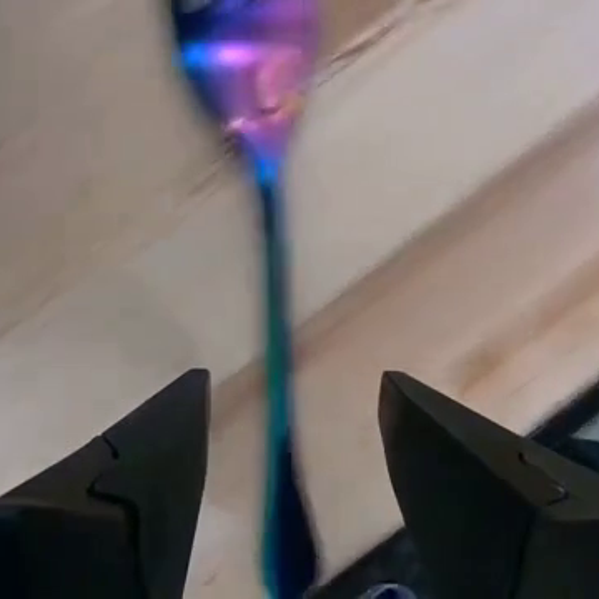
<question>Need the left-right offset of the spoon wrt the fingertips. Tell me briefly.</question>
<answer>Roughly 0.5 in to the left for the spoon.</answer>
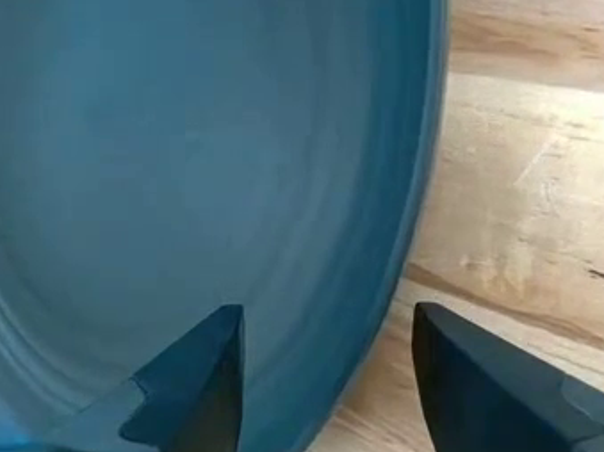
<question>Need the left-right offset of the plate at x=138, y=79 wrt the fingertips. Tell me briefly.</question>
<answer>Roughly 2.1 in to the left for the plate.</answer>
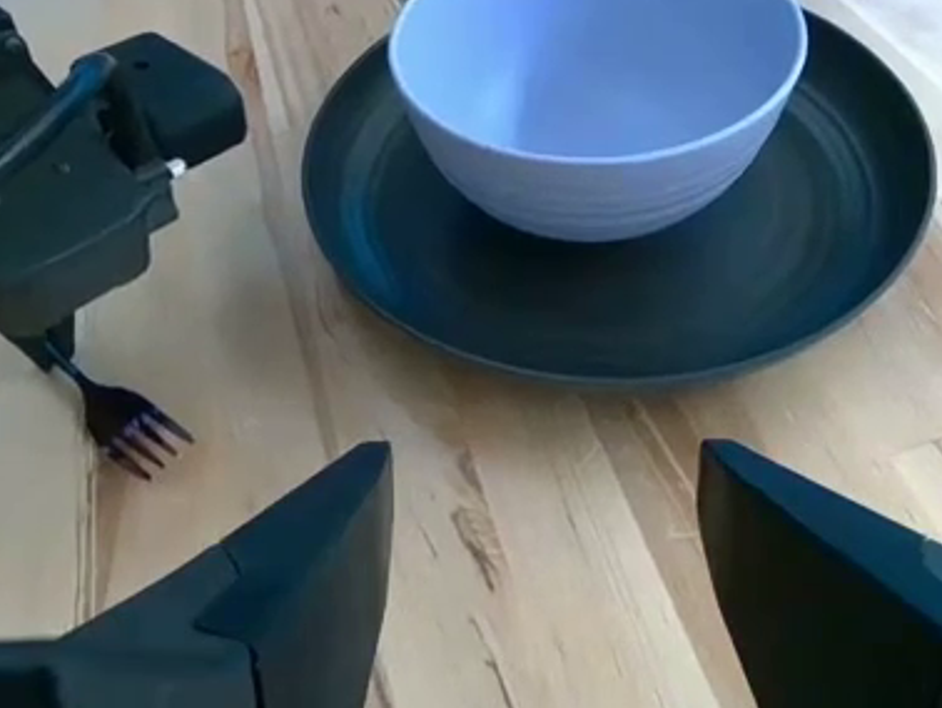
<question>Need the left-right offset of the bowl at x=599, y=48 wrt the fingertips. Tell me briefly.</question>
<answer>Roughly 1.7 in to the right for the bowl.</answer>
